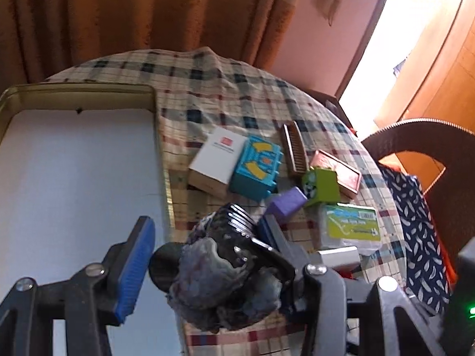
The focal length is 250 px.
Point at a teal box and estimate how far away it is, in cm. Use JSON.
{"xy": [257, 168], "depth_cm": 24.8}
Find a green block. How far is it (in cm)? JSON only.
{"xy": [320, 187], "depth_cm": 24.3}
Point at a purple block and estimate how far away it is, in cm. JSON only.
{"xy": [286, 203], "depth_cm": 21.5}
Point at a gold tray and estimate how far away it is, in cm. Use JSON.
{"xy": [57, 96], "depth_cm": 26.2}
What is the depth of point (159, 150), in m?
0.23
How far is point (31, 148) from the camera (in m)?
0.23
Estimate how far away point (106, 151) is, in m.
0.25
